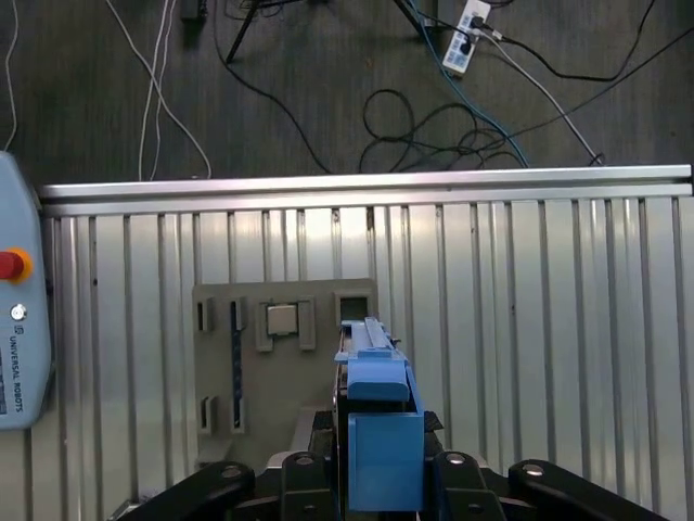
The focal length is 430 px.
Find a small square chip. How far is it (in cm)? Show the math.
Pixel: (283, 317)
Edge pixels: (282, 304), (282, 335)
Apparent span = 335 - 304 = 31 px
Physical span ≈ 3.5 cm
Depth = focal length × physical span / apparent span = 430 × 3.5 / 31 = 48.5 cm
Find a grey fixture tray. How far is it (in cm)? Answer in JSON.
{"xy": [252, 375], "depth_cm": 48.0}
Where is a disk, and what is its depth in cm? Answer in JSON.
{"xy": [371, 352], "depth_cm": 14.3}
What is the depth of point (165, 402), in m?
0.491
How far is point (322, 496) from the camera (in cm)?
9.4
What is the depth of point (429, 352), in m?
0.494
